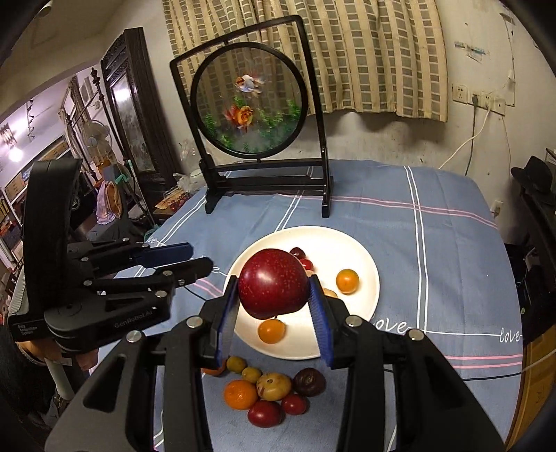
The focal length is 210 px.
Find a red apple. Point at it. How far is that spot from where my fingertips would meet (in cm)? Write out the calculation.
Where the fingertips would meet: pixel (277, 285), depth ~ 12.9 cm
Red apple: pixel (272, 283), depth ~ 10.0 cm
Forward = object depth - fingertip depth = 10.0 - 12.9 = -2.9 cm
Right of the fingertips ~ -0.2 cm
Down from the fingertips ~ -0.9 cm
Straight-line distance = sqrt(forward**2 + right**2 + down**2) = sqrt((-2.9)**2 + (-0.2)**2 + (-0.9)**2) = 3.0 cm
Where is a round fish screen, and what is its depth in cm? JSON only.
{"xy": [248, 101], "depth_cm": 42.4}
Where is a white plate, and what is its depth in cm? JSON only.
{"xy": [360, 304], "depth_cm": 29.0}
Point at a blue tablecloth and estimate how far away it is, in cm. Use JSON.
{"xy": [434, 250], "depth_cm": 31.7}
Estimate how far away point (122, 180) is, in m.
1.56
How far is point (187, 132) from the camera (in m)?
1.40
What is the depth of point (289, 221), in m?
0.50
